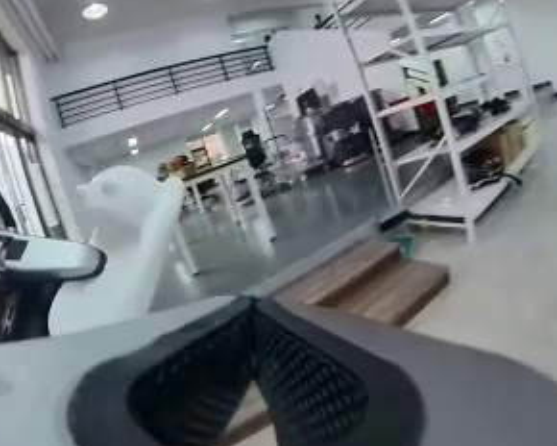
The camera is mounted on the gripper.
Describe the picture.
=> A tilted view of a bright indoor workspace with a white animal figure, wooden steps, metal shelving, tables and a railed upper level.
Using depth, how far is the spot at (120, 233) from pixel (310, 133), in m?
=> 4.75
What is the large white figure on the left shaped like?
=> A bear-like animal
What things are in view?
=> A white animal figure, wooden steps, white shelves, tables, a black railing, windows and ceiling lights.
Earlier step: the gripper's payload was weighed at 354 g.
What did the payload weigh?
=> The payload weighed 354 g.
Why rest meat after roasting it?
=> Resting lets the juices settle so the meat stays moist when cut.
